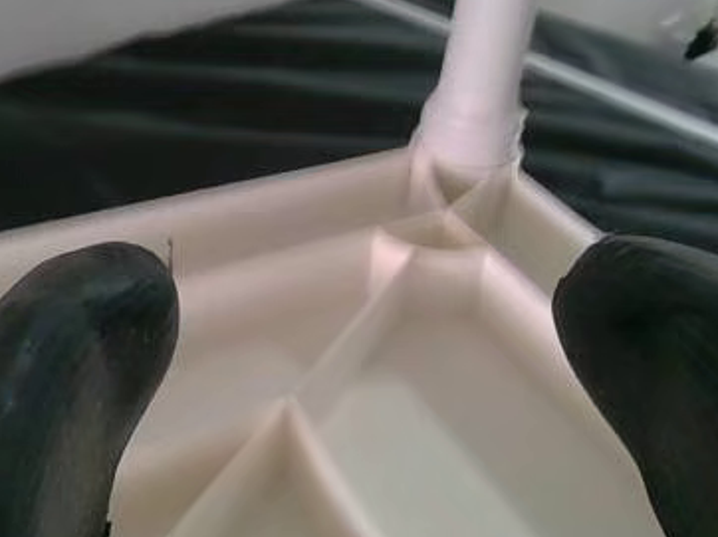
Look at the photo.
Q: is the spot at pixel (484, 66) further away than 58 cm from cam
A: Nope
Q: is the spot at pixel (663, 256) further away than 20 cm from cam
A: Nope
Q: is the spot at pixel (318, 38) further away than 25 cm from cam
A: Yep
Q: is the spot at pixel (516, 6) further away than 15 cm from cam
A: Yep
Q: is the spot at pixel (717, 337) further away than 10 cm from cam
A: Nope
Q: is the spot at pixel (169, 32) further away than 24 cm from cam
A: Yep
